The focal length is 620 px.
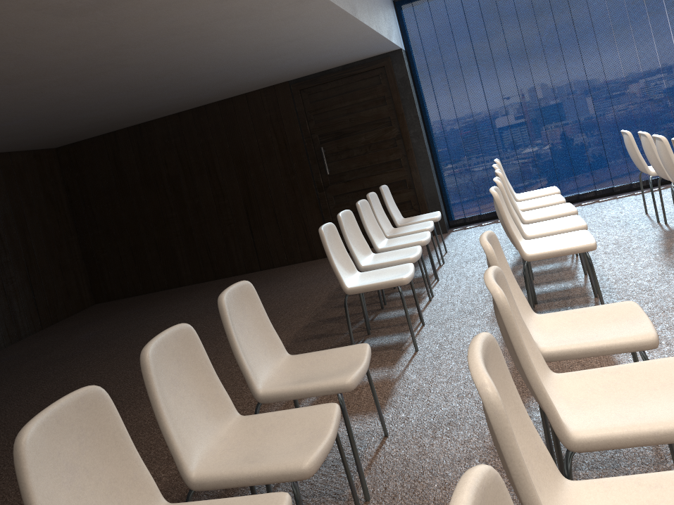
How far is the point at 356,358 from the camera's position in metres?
2.85

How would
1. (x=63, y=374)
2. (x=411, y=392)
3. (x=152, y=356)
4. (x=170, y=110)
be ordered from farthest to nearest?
(x=170, y=110) → (x=63, y=374) → (x=411, y=392) → (x=152, y=356)

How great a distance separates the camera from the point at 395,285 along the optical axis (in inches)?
161

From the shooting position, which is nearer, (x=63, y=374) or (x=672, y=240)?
(x=672, y=240)

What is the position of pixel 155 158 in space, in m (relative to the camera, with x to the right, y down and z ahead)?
(-2.62, -1.36, 8.82)

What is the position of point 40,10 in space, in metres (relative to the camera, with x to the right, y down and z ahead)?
(-1.54, -1.24, 3.04)

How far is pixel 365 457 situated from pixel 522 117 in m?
5.86

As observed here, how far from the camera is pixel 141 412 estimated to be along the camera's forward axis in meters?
4.32

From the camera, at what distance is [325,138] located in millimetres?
8202

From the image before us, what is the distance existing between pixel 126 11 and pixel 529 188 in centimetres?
581

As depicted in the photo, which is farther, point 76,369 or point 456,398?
point 76,369

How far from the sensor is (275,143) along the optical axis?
833 centimetres

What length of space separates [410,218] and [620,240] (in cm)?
212

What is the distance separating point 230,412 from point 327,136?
611 cm

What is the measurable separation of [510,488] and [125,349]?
15.2ft

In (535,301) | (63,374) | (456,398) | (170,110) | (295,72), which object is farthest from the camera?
(170,110)

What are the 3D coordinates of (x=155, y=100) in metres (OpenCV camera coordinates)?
(-2.10, -1.76, 6.96)

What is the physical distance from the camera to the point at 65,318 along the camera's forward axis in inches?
353

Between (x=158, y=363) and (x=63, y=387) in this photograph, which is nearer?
(x=158, y=363)

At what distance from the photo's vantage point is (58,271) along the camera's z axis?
29.3 feet

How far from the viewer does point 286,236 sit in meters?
8.58

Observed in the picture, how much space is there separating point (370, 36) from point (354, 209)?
265cm

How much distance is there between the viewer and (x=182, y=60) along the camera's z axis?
5.14 meters
